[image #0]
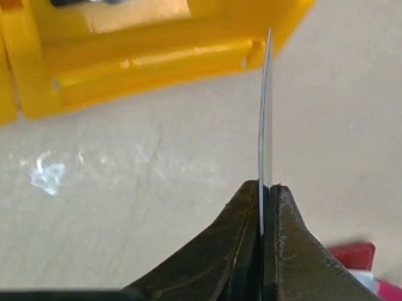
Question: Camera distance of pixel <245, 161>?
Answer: about 12.7 inches

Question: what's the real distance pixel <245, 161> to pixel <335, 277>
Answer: about 9.5 inches

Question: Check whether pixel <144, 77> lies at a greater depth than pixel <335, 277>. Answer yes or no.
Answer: yes

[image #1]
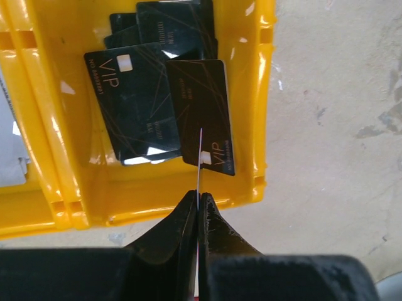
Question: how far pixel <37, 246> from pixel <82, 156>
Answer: about 6.1 inches

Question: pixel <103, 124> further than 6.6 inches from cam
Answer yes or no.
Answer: yes

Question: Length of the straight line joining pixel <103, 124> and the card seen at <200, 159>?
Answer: about 3.2 inches

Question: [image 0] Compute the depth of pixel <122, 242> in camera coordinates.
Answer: about 12.3 inches

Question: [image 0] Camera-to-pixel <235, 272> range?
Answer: about 3.3 inches

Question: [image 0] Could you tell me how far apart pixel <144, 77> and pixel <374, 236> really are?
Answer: about 9.5 inches

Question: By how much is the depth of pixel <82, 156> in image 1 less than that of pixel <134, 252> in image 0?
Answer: 6.0 inches

